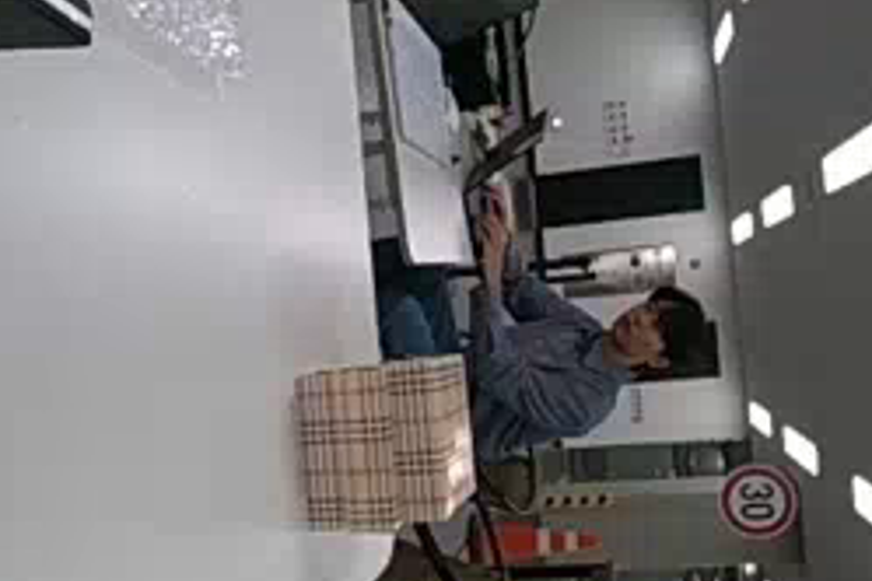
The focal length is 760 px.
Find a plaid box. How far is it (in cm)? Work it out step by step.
Position in the image: (383, 414)
Edge pixels: (377, 367), (396, 527)
Apparent size = √((396 − 377)² + (527 − 367)²) = 161 px
Physical size ≈ 10.0 cm
Depth = focal length × physical size / apparent size = 760 × 10.0 / 161 = 47.2 cm
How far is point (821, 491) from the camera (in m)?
6.59
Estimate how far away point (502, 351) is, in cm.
186.9
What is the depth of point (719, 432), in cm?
1016.0
